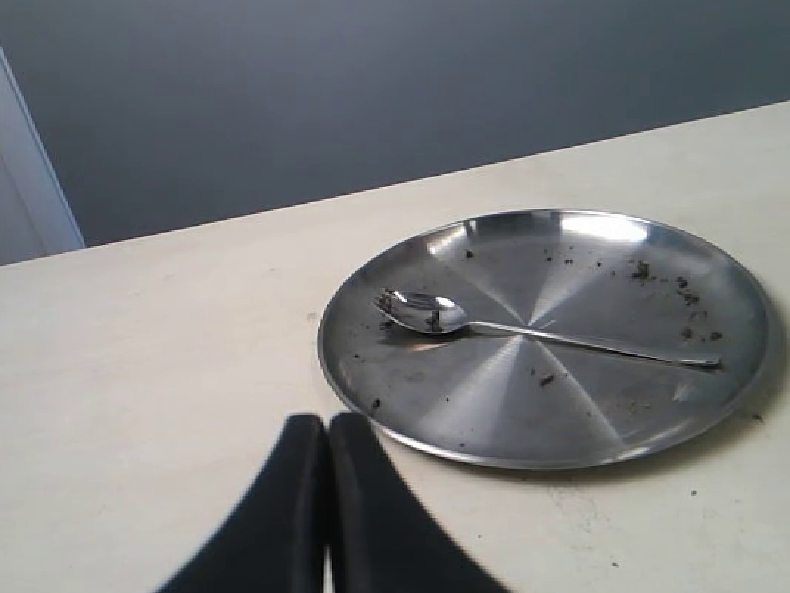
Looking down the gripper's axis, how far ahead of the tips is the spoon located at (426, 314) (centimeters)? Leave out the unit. 34.6
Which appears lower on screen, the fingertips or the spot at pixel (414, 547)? the spot at pixel (414, 547)
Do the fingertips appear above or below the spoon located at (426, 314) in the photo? below
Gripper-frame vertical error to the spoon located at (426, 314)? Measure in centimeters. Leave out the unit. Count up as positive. -12.4
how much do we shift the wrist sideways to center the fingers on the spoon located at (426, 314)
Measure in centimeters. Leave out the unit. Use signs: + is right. +7.2
